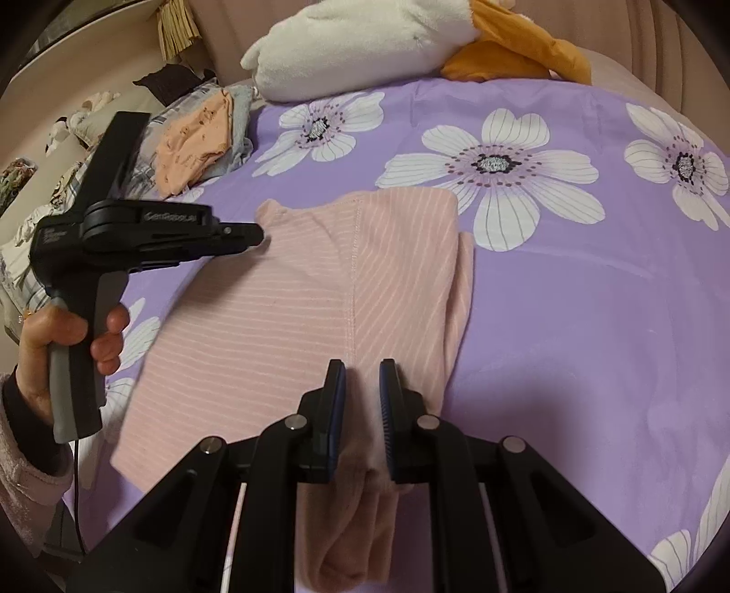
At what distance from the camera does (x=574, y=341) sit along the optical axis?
12.5 cm

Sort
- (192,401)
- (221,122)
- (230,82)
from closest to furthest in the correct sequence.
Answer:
(192,401)
(221,122)
(230,82)

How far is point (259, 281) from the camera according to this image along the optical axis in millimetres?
179

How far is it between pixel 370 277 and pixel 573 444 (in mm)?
143

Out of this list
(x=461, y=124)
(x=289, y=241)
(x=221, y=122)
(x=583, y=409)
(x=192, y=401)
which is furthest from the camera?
(x=221, y=122)

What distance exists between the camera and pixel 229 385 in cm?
13.4

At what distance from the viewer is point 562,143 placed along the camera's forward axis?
246mm

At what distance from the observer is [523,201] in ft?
0.662

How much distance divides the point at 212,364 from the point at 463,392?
0.141m

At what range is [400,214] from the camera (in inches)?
6.44

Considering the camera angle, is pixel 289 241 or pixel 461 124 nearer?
pixel 289 241

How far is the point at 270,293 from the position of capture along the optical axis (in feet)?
0.556

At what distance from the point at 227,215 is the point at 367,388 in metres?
0.312

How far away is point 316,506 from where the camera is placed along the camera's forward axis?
87 millimetres

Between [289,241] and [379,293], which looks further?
[289,241]

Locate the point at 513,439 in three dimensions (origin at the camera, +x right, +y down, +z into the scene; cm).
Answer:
(4.2, 4.1, 6.5)

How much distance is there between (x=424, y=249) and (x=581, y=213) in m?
0.162

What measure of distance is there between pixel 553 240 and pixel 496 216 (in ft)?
0.165

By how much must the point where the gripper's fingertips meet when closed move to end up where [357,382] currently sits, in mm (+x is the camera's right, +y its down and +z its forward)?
(-5, 2, -7)

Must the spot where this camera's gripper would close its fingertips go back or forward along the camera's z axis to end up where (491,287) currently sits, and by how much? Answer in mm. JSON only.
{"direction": "forward", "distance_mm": 32}

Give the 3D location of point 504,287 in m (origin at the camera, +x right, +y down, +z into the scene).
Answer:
(0.086, -0.006, 0.159)

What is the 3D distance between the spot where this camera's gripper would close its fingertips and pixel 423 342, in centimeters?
3.1

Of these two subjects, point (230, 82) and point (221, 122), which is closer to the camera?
point (221, 122)

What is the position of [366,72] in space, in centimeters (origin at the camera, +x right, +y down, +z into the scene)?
(0.1, -35.3, 33.2)

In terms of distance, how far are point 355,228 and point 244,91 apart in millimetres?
536

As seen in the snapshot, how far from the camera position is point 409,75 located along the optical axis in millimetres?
332

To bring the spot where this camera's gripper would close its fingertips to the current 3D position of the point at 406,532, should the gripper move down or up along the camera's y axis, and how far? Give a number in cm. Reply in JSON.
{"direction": "down", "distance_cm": 6.9}
